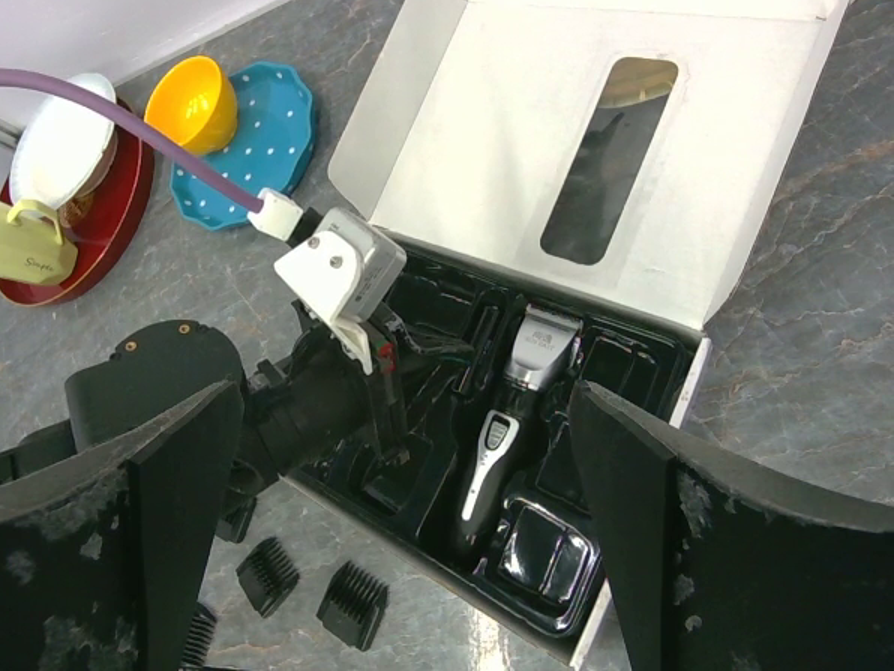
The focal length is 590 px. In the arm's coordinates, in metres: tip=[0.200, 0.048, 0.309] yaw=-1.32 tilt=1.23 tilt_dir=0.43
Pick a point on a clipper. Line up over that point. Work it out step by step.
Clipper: at (512, 416)
Spot straight below the gripper: (591, 457)
Error right in the picture ~ -0.049 m
Error up in the picture ~ 0.029 m
Picture right, in the arm's axes = (cos(yaw), sin(yaw)) = (cos(-1.32), sin(-1.32)) = (0.248, -0.969)
Picture up, in the arm's axes = (-sin(yaw), cos(yaw)) = (0.969, 0.248)
Move = error right * picture right + error up * picture up = -0.049 * (0.248, -0.969) + 0.029 * (0.969, 0.248) = (0.016, 0.055) m
Goal = tip + move = (0.200, 0.048) + (0.016, 0.055) = (0.216, 0.103) m
Distance to move = sqrt(0.016**2 + 0.055**2) = 0.057 m
Lined up already (within 0.02 m)? 0.057 >= 0.02, so no
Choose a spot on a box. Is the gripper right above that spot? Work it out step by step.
Box: at (534, 116)
Spot straight below the gripper: (591, 457)
Error right in the picture ~ -0.012 m
Error up in the picture ~ 0.242 m
Picture right, in the arm's axes = (cos(yaw), sin(yaw)) = (cos(-1.32), sin(-1.32)) = (0.248, -0.969)
Picture up, in the arm's axes = (-sin(yaw), cos(yaw)) = (0.969, 0.248)
Move = error right * picture right + error up * picture up = -0.012 * (0.248, -0.969) + 0.242 * (0.969, 0.248) = (0.232, 0.072) m
Goal = tip + move = (0.200, 0.048) + (0.232, 0.072) = (0.432, 0.120) m
Distance to move = sqrt(0.232**2 + 0.072**2) = 0.243 m
Lined up (within 0.02 m)? 0.243 >= 0.02, so no
